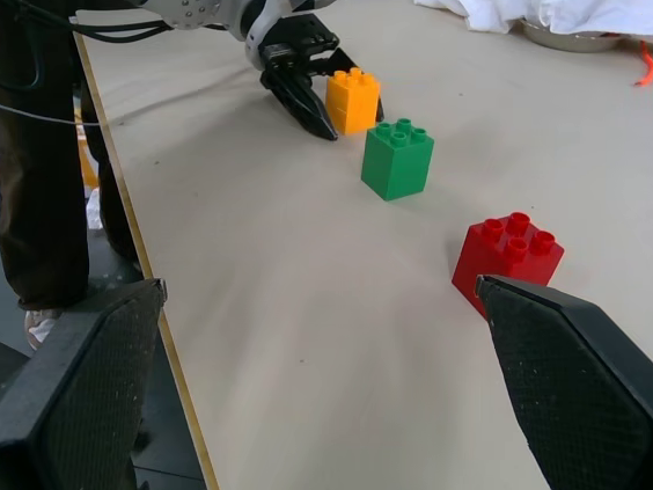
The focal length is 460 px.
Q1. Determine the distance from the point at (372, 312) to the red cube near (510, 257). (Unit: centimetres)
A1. 6.6 cm

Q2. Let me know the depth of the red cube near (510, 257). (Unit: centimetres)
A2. 20.5 cm

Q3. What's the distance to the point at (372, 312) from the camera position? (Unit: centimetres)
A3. 22.3 cm

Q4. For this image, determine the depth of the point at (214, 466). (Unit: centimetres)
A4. 16.2 cm

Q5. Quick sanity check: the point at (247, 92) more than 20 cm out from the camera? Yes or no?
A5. yes

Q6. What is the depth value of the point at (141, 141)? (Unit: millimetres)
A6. 346 mm

